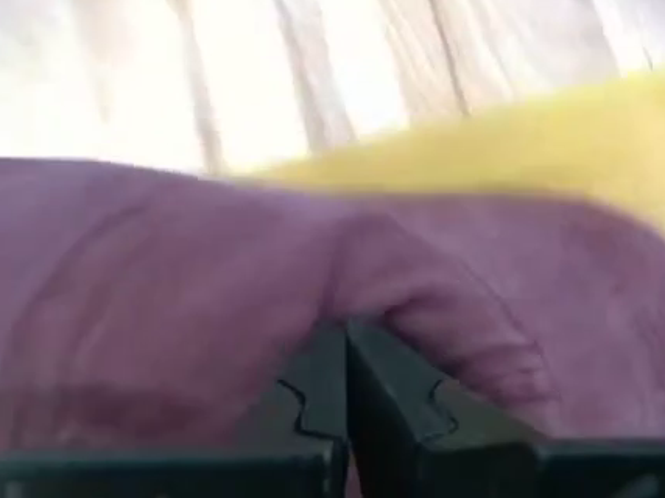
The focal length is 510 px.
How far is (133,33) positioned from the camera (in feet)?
0.761

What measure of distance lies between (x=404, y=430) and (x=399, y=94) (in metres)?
0.185

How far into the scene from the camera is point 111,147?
0.223 metres

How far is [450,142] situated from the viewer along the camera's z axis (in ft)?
0.726

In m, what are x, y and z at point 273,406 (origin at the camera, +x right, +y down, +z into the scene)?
(-0.008, 0.021, 0.066)

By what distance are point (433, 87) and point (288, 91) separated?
0.210ft

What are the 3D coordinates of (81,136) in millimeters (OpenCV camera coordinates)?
(-117, -53, 224)

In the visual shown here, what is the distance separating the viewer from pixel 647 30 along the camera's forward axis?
0.228 metres

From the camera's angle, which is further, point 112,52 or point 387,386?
point 112,52

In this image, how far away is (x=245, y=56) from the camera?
0.229 metres

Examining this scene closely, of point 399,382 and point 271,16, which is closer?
point 399,382

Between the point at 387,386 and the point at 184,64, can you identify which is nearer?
the point at 387,386

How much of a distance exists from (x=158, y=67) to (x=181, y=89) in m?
0.017

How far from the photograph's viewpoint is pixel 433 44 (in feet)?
0.751

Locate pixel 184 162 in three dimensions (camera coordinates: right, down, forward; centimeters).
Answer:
(-6.7, -3.9, 22.1)

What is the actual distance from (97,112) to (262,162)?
0.083m

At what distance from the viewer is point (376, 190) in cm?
21.9

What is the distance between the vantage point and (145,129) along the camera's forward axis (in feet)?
0.736

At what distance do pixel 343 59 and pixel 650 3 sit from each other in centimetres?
13.6

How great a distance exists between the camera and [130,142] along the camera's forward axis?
224 mm

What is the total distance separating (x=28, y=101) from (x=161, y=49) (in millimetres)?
69
